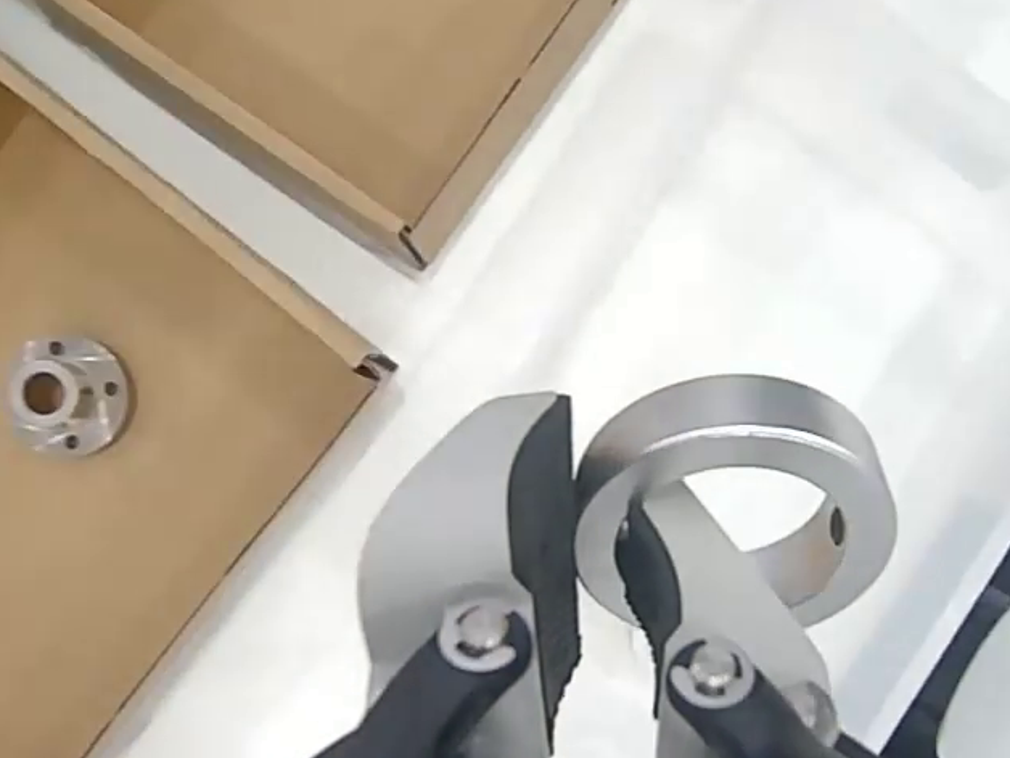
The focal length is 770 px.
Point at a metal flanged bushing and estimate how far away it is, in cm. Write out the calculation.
Location: (66, 390)
Endpoints: (68, 335), (68, 456)
Size in pixels = 456 - 335 = 121 px
Real size ≈ 5.4 cm
Depth = focal length × real size / size in pixels = 770 × 5.4 / 121 = 34.4 cm
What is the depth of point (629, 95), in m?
0.364
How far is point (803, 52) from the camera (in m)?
0.371
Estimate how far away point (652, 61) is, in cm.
36.4
